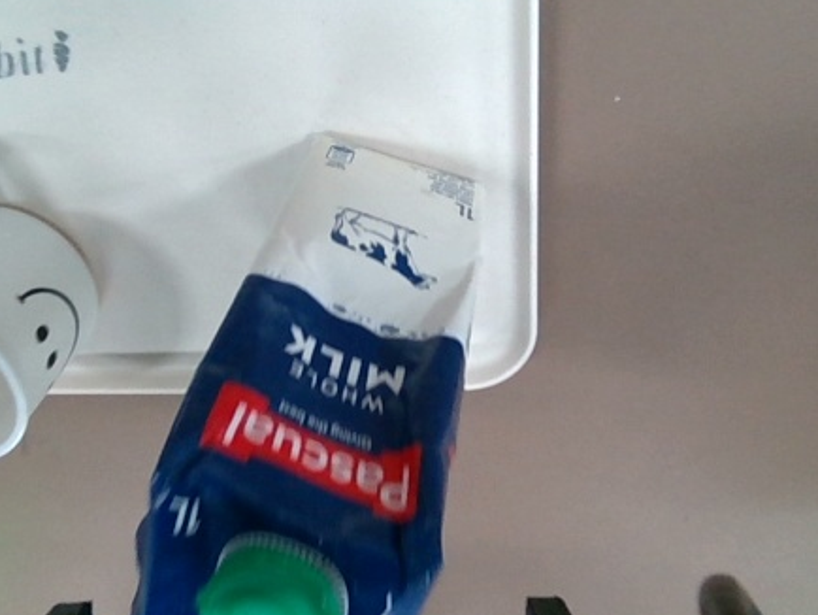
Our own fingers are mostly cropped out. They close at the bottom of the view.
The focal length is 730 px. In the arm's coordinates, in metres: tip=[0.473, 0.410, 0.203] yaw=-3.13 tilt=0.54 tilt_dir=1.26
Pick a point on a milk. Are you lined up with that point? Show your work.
Milk: pixel (317, 455)
Where the gripper would land: (310, 610)
Offset right in the picture: about -0.006 m
Offset up in the picture: about 0.014 m
Picture right, in the arm's axes = (cos(yaw), sin(yaw)) = (cos(-3.13), sin(-3.13)) = (-1.000, -0.012)
Picture up, in the arm's axes = (-sin(yaw), cos(yaw)) = (0.012, -1.000)
Move = offset right * picture right + offset up * picture up = -0.006 * (-1.000, -0.012) + 0.014 * (0.012, -1.000) = (0.006, -0.014) m
New position = tip + move = (0.473, 0.410) + (0.006, -0.014) = (0.479, 0.396) m
Distance to move = sqrt(0.006^2 + (-0.014)^2) = 0.015 m
Lined up (within 0.02 m)? 0.015 < 0.02, so yes
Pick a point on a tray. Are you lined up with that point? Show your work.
Tray: pixel (223, 40)
Where the gripper would land: (310, 610)
Offset right in the picture: about -0.079 m
Offset up in the picture: about 0.073 m
Picture right, in the arm's axes = (cos(yaw), sin(yaw)) = (cos(-3.13), sin(-3.13)) = (-1.000, -0.012)
Picture up, in the arm's axes = (-sin(yaw), cos(yaw)) = (0.012, -1.000)
Move = offset right * picture right + offset up * picture up = -0.079 * (-1.000, -0.012) + 0.073 * (0.012, -1.000) = (0.080, -0.072) m
New position = tip + move = (0.473, 0.410) + (0.080, -0.072) = (0.553, 0.338) m
Distance to move = sqrt(0.080^2 + (-0.072)^2) = 0.108 m
Lined up (within 0.02 m)? 0.108 >= 0.02, so no
